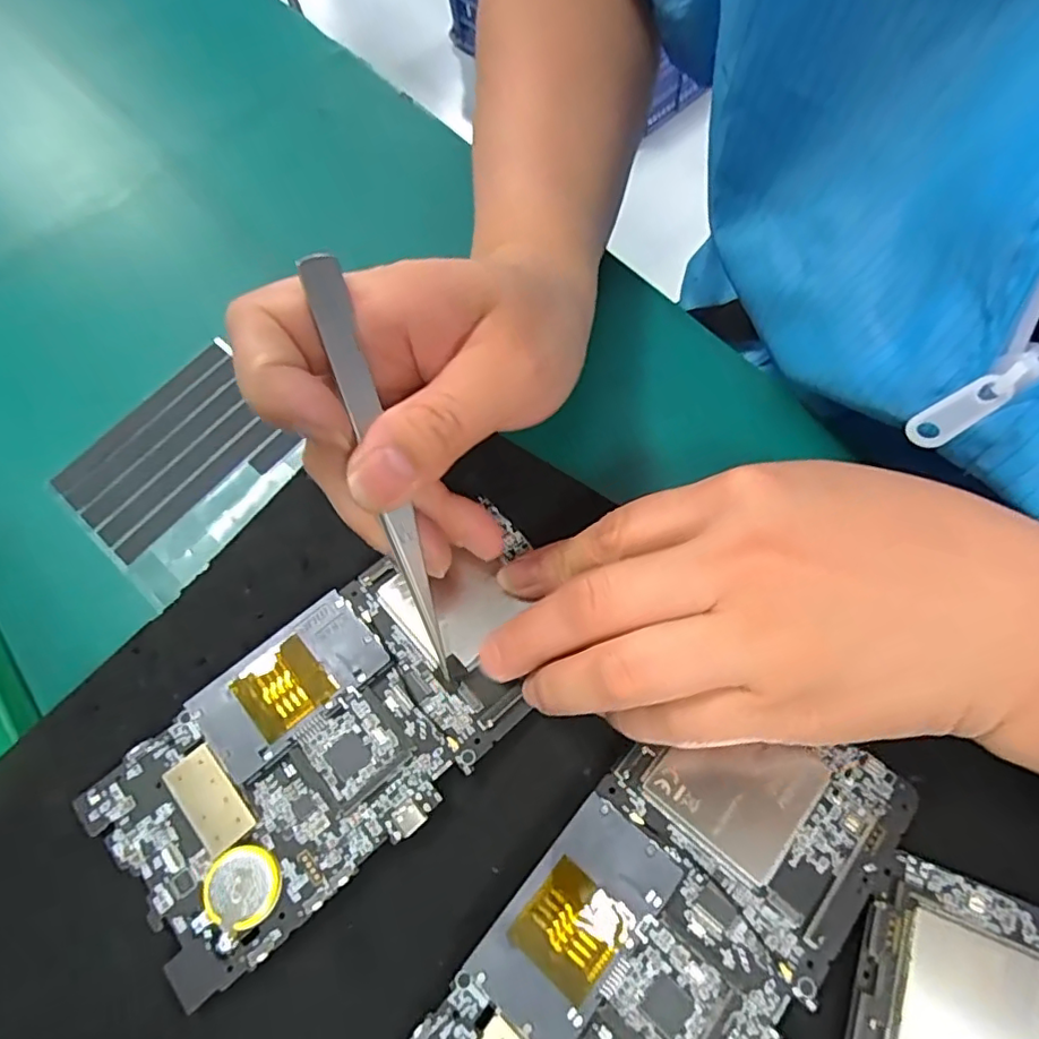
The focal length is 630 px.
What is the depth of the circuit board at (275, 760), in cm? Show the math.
Edges: (148, 921), (523, 605)
True span ≈ 15.5 cm
Span in pixels = √((523 − 148)² + (921 − 605)²) = 490 px
Distance = focal length × true span ÷ span in pixels = 630 × 15.5 ÷ 490 = 19.9 cm
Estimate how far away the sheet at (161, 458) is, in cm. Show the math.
Edges: (132, 582), (300, 439)
True span ≈ 9.3 cm
Span in pixels = √((300 − 132)² + (582 − 439)²) = 221 px
Distance = focal length × true span ÷ span in pixels = 630 × 9.3 ÷ 221 = 26.5 cm
